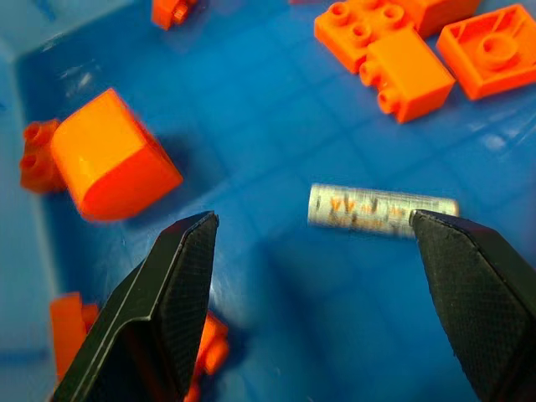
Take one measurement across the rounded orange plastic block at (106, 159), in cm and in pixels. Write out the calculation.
Physical span ≈ 4.3 cm
Edge pixels: (74, 113), (142, 210)
Span in the image = √((142 - 74)² + (210 - 113)²) = 118 px
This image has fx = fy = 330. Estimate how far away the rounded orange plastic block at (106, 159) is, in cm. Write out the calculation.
Depth = focal length × physical span / span in the image = 330 × 4.3 / 118 = 12.0 cm
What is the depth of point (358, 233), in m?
0.119
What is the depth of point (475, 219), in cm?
11.6
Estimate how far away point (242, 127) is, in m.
0.146
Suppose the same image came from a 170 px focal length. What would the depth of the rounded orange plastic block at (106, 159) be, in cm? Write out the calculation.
Depth = focal length × physical span / span in the image = 170 × 4.3 / 118 = 6.2 cm
